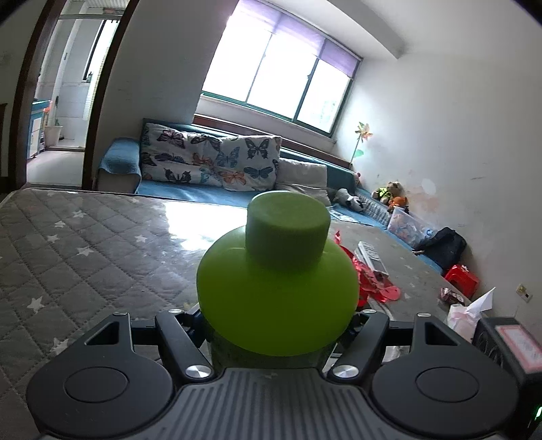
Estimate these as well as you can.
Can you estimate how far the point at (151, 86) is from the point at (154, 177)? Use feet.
2.6 feet
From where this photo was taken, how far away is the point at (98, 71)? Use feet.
7.8 feet
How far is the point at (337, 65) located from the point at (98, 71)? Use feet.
11.3 feet
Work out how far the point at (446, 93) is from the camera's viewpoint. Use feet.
6.2 feet
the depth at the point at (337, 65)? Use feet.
9.2 feet
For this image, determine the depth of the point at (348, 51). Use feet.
8.9 feet
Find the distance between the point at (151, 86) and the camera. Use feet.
5.0 feet
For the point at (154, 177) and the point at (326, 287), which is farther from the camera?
the point at (154, 177)
